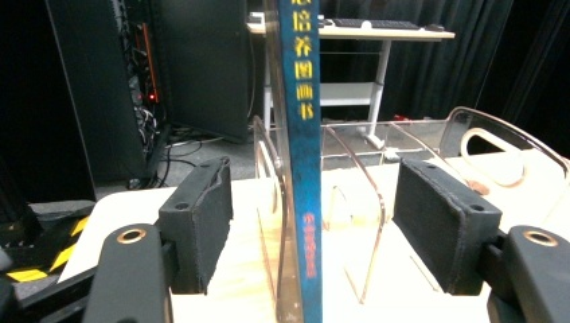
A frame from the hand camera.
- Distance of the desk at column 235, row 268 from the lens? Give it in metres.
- roughly 0.307 m
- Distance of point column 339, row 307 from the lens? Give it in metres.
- roughly 0.272 m
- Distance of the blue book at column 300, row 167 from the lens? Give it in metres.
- roughly 0.070 m
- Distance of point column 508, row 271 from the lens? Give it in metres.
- roughly 0.061 m
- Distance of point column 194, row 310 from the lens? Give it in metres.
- roughly 0.266 m
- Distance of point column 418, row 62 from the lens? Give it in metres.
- roughly 2.158 m
